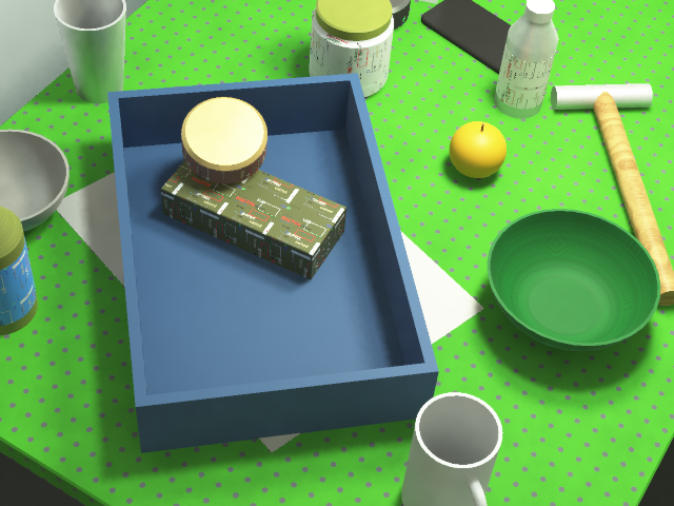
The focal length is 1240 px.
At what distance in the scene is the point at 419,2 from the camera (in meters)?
1.507

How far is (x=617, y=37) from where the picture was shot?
1488mm

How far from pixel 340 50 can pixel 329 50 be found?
1.5cm

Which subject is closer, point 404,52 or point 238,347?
point 238,347

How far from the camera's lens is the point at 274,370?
3.781 ft

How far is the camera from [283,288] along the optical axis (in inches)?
47.79

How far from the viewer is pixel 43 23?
1.683 meters

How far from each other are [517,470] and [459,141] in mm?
365

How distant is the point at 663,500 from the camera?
200.2 centimetres

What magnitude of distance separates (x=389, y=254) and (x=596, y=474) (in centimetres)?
28.0

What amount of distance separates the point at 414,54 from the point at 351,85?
0.576ft

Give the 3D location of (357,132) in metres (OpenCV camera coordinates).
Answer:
(0.021, -0.125, 1.289)

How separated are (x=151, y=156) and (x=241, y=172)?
13.7 cm

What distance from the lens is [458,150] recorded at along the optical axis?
129.4 cm

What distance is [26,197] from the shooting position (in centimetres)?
126.6

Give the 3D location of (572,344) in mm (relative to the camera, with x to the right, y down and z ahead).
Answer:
(214, 83, 1129)

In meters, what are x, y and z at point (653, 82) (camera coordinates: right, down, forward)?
(0.367, -0.197, 1.440)

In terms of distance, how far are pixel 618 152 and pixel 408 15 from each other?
31.4 centimetres

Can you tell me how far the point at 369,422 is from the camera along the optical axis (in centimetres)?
112.1
